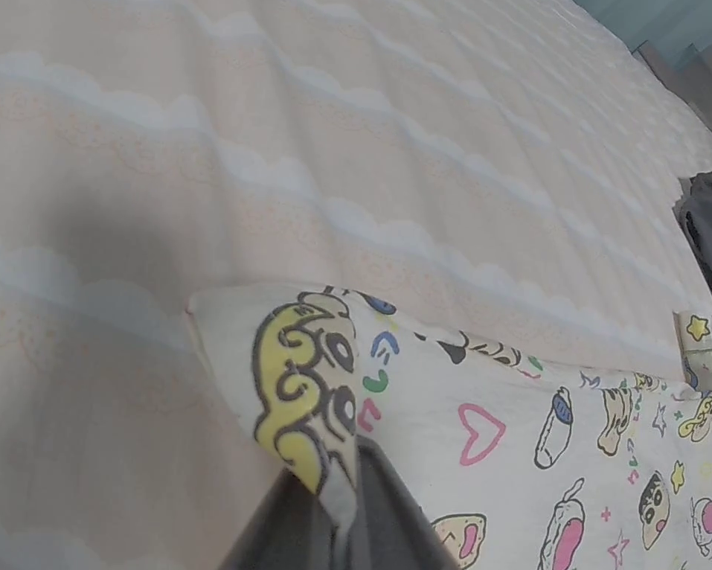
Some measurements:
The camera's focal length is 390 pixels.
> How far is the spot at (427,79) from me, looking through this camera?
23.3 cm
> How far is the spot at (45,353) from me, looking through this camera?
9.3 cm
> How far is the spot at (27,458) from me, looking through this camera?
8.2 cm
> How far is the spot at (414,2) from me, looking through this camera?
27.6 cm
